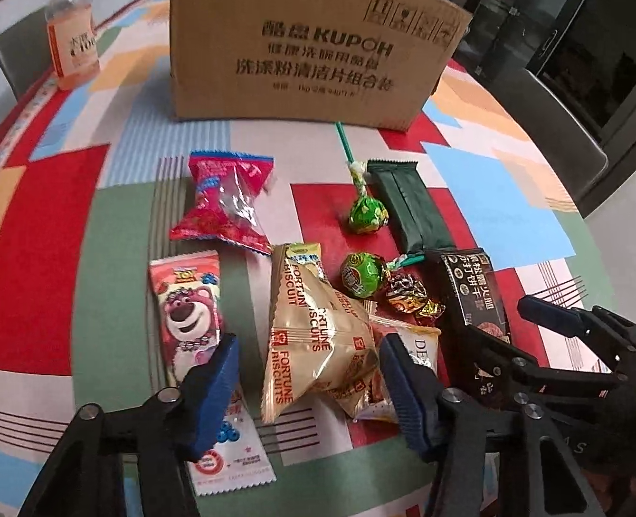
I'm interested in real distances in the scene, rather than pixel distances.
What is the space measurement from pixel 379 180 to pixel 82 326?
0.747 feet

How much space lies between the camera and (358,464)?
12.6 centimetres

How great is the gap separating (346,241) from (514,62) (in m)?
1.778

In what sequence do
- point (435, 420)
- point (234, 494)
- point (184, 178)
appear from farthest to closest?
1. point (184, 178)
2. point (234, 494)
3. point (435, 420)

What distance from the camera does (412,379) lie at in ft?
0.281

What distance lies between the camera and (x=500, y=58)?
1.161m

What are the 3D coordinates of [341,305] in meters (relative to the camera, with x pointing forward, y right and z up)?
(0.129, 0.011, -0.021)

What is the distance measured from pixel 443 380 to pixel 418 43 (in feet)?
0.835

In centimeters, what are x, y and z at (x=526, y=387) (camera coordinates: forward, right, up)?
(9.3, 9.1, -5.5)

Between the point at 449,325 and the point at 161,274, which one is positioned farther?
the point at 449,325

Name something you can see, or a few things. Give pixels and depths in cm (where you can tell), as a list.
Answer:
- pink bear packet (191,317): 13.4 cm
- red candy bag (229,203): 15.6 cm
- cardboard box (310,37): 17.1 cm
- orange label (72,37)

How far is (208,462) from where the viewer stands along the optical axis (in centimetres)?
10.4

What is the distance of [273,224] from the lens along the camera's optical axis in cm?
18.7

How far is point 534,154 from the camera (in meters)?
0.404

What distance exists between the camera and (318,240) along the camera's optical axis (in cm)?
18.9

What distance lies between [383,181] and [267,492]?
0.719 feet

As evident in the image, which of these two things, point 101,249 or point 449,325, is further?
point 449,325

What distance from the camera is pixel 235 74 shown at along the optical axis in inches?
7.44
